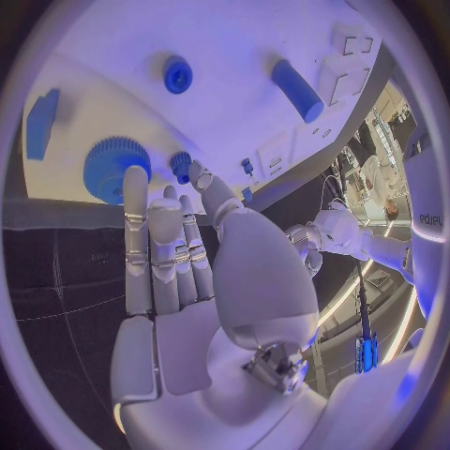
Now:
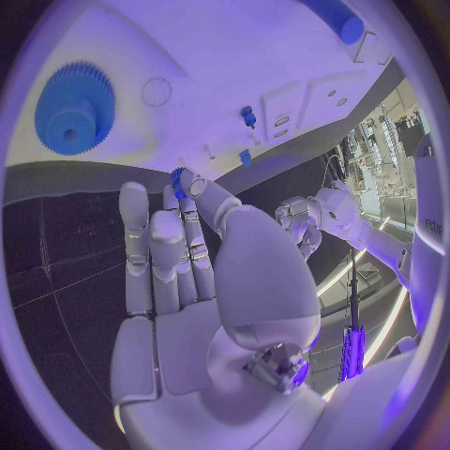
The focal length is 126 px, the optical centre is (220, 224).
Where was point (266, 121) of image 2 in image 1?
[262, 166]
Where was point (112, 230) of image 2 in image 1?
[123, 260]
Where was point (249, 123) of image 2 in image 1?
[248, 171]
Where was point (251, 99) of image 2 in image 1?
[248, 152]
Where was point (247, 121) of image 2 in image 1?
[247, 170]
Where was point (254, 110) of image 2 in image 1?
[251, 160]
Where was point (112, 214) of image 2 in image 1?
[123, 245]
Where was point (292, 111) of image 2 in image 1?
[282, 153]
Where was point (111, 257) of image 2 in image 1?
[121, 286]
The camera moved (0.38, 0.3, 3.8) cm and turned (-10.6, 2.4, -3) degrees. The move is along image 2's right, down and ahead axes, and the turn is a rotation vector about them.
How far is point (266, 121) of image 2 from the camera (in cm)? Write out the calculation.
Same point in image 1: (262, 166)
Lens distortion: too large to triangulate
Estimated depth ≈ 14.8 cm
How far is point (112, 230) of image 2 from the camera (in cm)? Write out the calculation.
Same point in image 1: (123, 260)
Lens distortion: too large to triangulate
Estimated depth ≈ 52.4 cm
